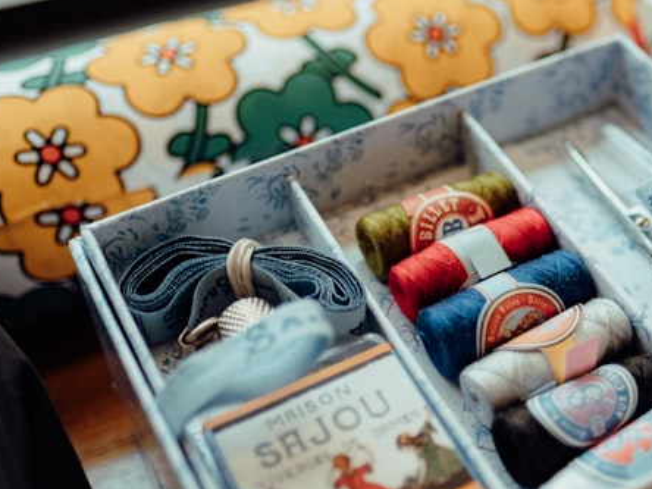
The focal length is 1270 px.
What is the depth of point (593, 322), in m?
0.366
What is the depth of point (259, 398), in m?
0.337
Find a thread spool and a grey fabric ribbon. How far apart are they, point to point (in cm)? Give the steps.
Thread spool: at (632, 454), depth ~ 33.5 cm
Grey fabric ribbon: at (231, 276), depth ~ 36.8 cm
Gap across the image ~ 12.2 cm
Depth gap = 36.8 - 33.5 = 3.3 cm
Distance = sqrt(gap across the image**2 + depth gap**2) = sqrt(12.2**2 + 3.3**2) = 12.6 cm
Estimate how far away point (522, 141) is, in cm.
45.4
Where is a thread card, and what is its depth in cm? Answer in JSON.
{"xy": [351, 485], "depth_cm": 32.4}
